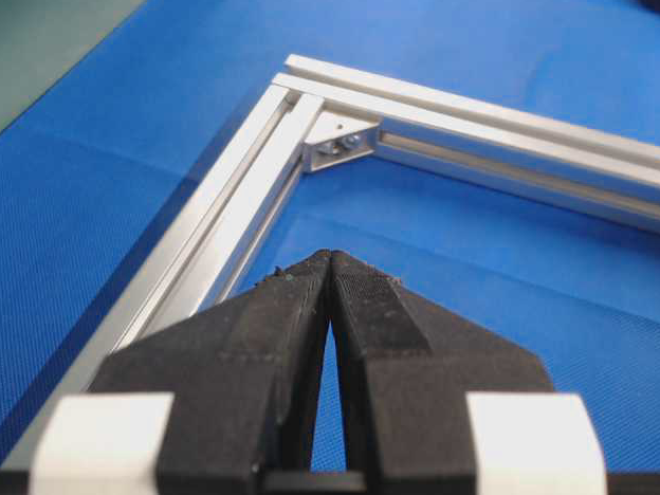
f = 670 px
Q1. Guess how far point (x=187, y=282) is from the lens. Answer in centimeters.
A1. Depth: 26.0 centimeters.

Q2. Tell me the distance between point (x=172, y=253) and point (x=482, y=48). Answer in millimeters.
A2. That's roughly 253 millimeters.

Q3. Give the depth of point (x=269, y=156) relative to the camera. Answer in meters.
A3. I'd say 0.308 meters.

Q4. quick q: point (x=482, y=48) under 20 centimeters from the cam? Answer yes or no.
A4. No.

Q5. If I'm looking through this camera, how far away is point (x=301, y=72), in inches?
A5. It's 13.9 inches away.

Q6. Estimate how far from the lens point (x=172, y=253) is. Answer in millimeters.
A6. Roughly 267 millimeters from the viewpoint.

